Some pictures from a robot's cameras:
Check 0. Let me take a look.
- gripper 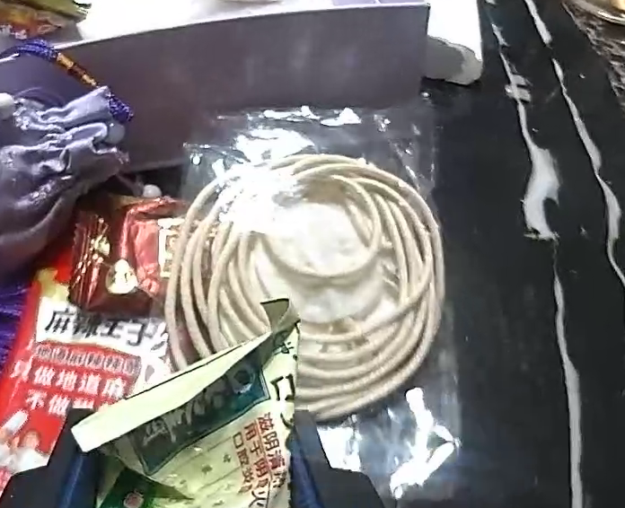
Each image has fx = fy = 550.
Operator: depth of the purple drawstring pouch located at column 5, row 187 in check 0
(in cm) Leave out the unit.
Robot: 14.0
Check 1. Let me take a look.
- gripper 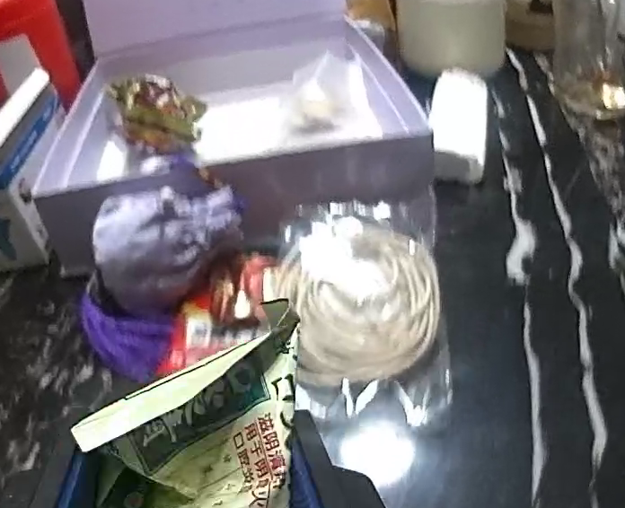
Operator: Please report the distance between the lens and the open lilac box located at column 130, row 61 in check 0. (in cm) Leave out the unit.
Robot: 16.3
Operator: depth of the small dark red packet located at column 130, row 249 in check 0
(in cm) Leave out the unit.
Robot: 15.2
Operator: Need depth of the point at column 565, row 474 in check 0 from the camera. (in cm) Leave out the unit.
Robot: 13.6
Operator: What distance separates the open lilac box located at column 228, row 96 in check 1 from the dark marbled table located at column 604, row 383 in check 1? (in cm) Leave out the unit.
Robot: 36.8
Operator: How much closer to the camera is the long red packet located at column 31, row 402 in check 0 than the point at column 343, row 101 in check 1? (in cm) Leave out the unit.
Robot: 26.6
